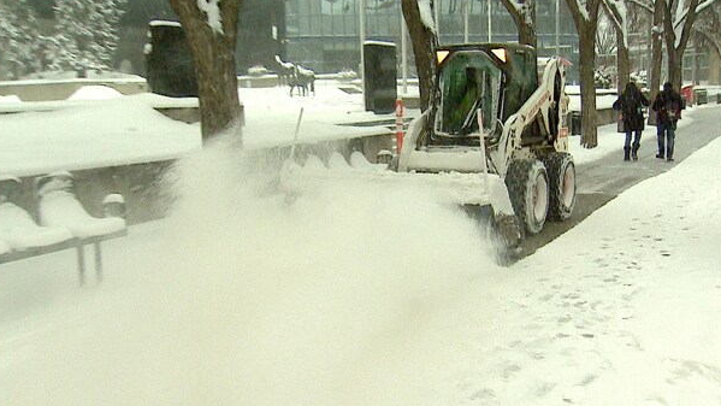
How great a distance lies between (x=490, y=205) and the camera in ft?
26.5

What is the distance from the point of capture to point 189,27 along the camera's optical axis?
33.0 feet

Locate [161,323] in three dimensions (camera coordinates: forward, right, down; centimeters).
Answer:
(578, -144, 87)

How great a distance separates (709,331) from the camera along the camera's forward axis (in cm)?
575

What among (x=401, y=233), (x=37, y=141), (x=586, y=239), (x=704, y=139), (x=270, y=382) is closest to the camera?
(x=270, y=382)

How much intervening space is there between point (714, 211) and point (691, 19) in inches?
871

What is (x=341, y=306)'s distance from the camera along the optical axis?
6.21 meters

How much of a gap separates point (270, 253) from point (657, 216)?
19.9 ft

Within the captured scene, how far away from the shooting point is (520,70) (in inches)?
401

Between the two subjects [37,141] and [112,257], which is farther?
[37,141]

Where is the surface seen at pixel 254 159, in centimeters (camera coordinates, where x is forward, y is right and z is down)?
(1056, -141, -58)

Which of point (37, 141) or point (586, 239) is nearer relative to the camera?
point (586, 239)

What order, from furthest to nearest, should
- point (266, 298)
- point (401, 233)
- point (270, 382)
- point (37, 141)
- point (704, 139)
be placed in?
point (704, 139) > point (37, 141) > point (401, 233) > point (266, 298) > point (270, 382)

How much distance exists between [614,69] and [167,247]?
202ft

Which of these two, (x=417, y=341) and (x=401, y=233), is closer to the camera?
(x=417, y=341)

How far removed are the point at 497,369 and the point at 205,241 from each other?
3205 millimetres

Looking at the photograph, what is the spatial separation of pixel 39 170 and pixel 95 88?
15.1m

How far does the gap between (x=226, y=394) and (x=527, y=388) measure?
6.02 ft

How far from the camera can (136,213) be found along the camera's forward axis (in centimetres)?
1019

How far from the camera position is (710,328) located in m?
5.83

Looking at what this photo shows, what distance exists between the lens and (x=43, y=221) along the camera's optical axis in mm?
7612

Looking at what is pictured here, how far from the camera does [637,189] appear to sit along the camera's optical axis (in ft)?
43.1

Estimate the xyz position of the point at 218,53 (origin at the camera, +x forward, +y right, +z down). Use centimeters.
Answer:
(1016, -181, -191)
